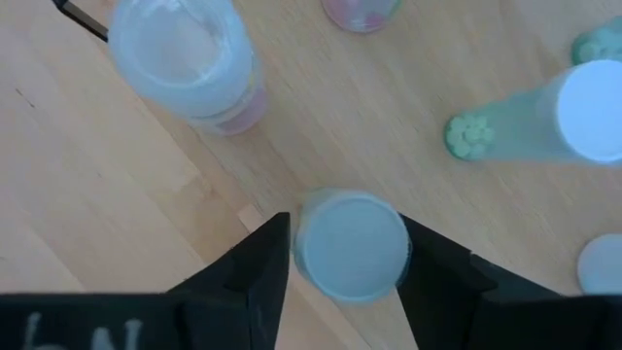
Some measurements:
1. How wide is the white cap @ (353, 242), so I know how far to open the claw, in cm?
About 2.8cm.
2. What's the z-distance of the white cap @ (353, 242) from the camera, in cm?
Roughly 7.5cm from the viewpoint.
